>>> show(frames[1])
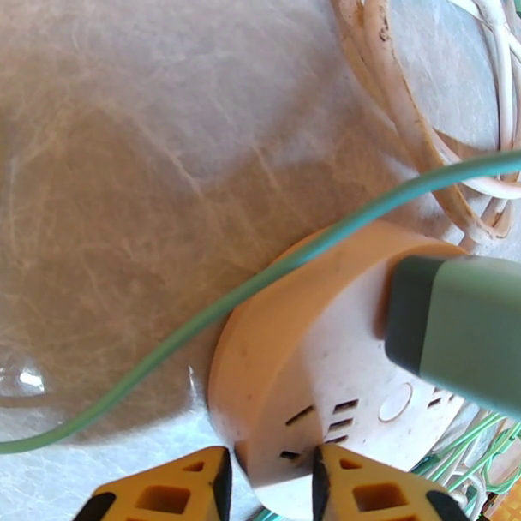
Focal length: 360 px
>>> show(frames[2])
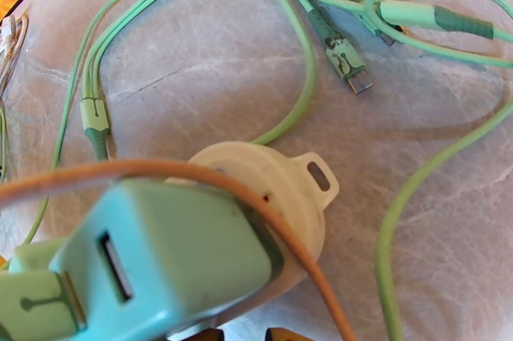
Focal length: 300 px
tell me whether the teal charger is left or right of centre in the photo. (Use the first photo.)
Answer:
right
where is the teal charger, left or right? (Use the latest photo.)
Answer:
left
